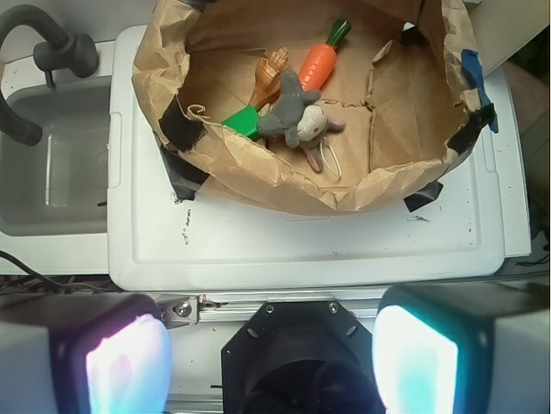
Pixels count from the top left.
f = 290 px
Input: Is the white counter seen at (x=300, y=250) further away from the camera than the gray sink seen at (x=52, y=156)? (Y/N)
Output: N
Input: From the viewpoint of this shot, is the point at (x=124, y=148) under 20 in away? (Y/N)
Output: Y
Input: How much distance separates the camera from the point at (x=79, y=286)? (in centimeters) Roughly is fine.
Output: The depth is 32 cm.
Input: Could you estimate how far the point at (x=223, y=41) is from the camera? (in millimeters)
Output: It's 301 mm away.
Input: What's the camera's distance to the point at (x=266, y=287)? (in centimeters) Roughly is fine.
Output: 28 cm from the camera.
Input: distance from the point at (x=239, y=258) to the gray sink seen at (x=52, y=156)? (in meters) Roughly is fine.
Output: I get 0.33 m.
